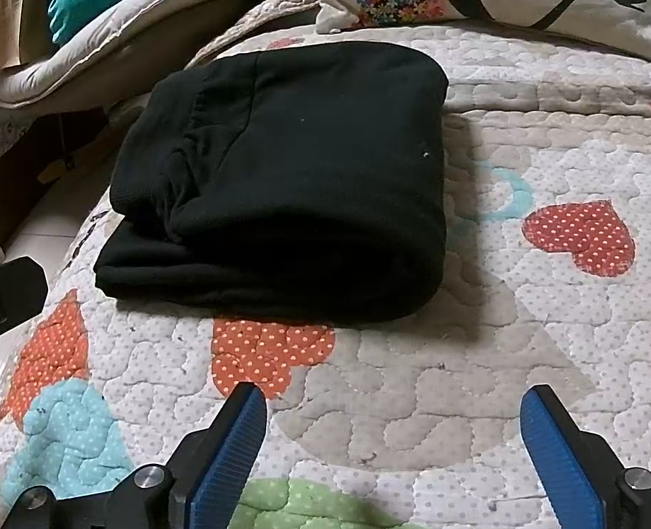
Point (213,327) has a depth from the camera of 21 cm.
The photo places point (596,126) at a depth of 25 cm.
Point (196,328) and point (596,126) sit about 29 cm from each other.
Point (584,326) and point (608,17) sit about 32 cm from each other.
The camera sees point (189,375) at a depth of 19 cm.
